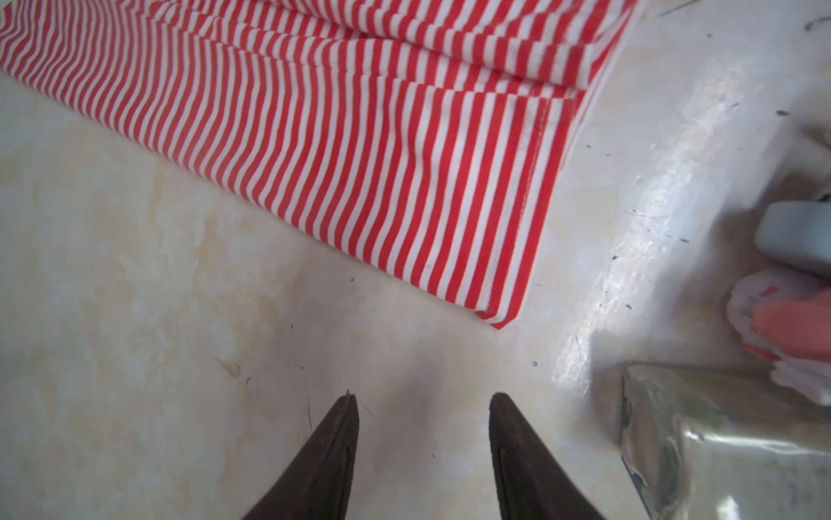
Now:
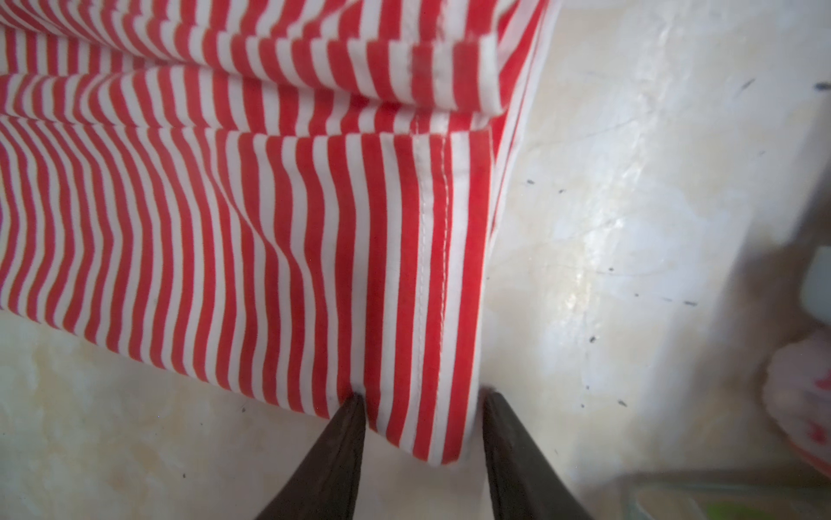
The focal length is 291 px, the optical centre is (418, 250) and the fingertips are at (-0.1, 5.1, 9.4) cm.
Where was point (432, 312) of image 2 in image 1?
[514, 214]
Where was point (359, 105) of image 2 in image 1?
[497, 76]
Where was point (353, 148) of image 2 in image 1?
[489, 101]
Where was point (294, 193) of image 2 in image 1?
[441, 125]
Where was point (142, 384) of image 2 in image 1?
[281, 251]
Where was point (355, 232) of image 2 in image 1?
[473, 155]
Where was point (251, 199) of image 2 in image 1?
[413, 126]
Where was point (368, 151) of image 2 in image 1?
[498, 104]
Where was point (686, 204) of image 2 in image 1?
[688, 174]
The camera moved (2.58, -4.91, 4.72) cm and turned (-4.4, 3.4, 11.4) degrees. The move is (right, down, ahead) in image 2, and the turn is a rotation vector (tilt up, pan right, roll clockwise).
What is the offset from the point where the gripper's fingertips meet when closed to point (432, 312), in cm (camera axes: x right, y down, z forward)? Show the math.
In image 1: (514, 214)
Lens distortion: small
Corrected for the turn = (514, 214) rotated by (4.4, -3.4, -11.4) degrees = (485, 175)
Disparity in y = 175 - 312 = -137 px
Pixels from centre = 175 - 250 = -75 px
Depth = (focal length * move down - pixels from centre * move ahead) / disparity = (291 * (-4.91) - (-75) * 4.72) / (-137) = (-1428.81 - (-354)) / (-137) = -1074.81 / (-137) = 7.8 cm
Right of the camera = (x - centre x) * depth / focal length = (432 - 418) * 7.8 / 291 = 0.4 cm
Down from the camera = (y - centre y) * depth / focal length = (312 - 250) * 7.8 / 291 = 1.7 cm
Offset = (right, down, depth) - fingertips = (0.4, 1.7, 7.8) - (-0.1, 5.1, 9.4) = (0.5, -3.4, -1.6) cm
Between the fingers? no
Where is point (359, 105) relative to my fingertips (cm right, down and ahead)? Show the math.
In image 1: (497, 76)
Lens distortion: small
Corrected for the turn = (497, 76) rotated by (4.4, -3.4, -11.4) degrees = (443, 35)
Disparity in x = 443 - 359 = 84 px
Pixels from centre = 443 - 418 = 25 px
Depth = (focal length * move right - pixels from centre * move ahead) / disparity = (291 * 2.58 - 25 * 4.72) / 84 = (750.78 - 118) / 84 = 632.78 / 84 = 7.5 cm
Right of the camera: about -1.5 cm
Down from the camera: about -3.5 cm
Offset = (right, down, depth) - fingertips = (-1.5, -3.5, 7.5) - (-0.1, 5.1, 9.4) = (-1.4, -8.6, -1.9) cm
Between the fingers? no
